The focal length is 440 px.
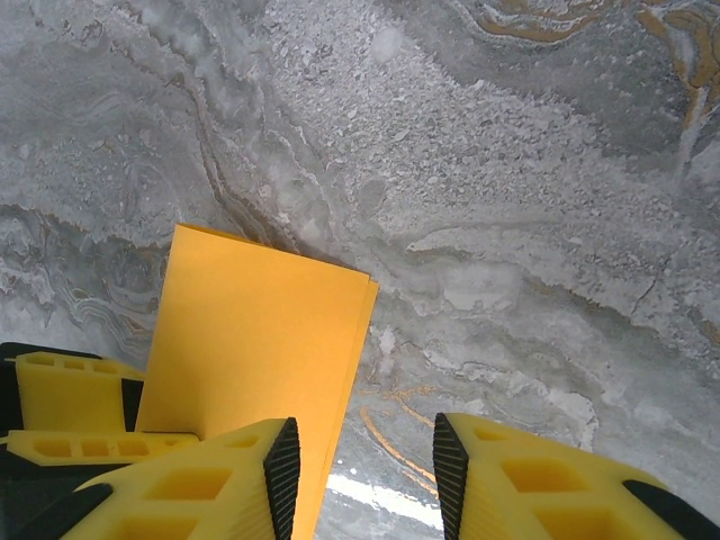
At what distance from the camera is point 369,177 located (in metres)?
0.159

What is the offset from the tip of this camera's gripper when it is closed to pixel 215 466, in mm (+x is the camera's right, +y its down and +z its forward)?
(-25, -4, -22)

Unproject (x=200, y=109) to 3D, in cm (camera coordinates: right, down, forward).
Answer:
(-7.5, -7.5, 20.4)

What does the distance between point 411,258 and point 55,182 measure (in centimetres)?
24.0

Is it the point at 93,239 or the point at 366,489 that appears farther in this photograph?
the point at 93,239

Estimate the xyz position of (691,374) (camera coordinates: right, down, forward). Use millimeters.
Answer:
(85, 27, 112)

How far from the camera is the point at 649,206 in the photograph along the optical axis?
4.61 inches

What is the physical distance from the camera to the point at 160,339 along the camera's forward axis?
0.180 meters

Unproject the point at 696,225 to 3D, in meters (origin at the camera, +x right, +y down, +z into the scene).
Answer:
(0.086, -0.012, 0.112)

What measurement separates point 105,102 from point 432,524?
0.861ft

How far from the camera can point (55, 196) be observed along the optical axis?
26.6 centimetres

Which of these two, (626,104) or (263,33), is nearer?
(626,104)

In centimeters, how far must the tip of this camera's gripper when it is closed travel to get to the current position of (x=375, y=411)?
6.4

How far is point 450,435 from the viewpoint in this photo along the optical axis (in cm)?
8.4

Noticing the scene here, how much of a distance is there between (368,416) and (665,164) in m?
0.120

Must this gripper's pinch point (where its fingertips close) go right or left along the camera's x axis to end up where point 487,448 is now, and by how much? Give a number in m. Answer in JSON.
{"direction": "right", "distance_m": 0.020}

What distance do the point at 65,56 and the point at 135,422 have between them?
0.223m

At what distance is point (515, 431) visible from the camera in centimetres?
7.9

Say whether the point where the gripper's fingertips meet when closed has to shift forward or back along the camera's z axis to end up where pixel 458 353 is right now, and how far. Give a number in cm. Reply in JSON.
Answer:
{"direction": "forward", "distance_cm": 4.8}

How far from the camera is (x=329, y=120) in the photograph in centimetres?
16.8

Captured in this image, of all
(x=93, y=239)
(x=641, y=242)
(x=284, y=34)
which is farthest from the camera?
(x=93, y=239)

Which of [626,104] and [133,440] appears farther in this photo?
[133,440]

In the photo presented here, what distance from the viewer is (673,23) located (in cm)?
11.6

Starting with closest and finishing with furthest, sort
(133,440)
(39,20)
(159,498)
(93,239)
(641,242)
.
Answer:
(159,498), (641,242), (133,440), (93,239), (39,20)

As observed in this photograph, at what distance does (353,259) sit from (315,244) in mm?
18

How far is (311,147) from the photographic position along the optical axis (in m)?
0.172

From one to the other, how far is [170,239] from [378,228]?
113mm
